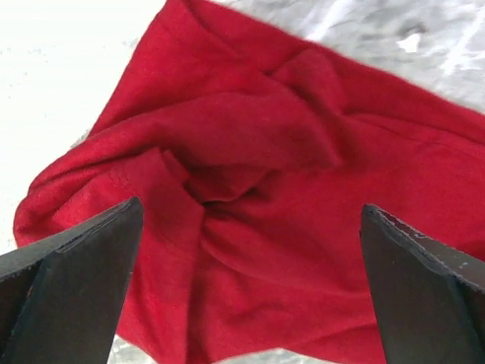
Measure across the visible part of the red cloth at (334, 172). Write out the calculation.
Real size: about 17.9 cm
Opposite edges: (254, 351), (380, 70)
Size in the image = sqrt((380 - 254)^2 + (351 - 70)^2) = 308 px
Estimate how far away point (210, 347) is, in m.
0.228
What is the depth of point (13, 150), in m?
0.196
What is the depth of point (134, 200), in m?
0.145
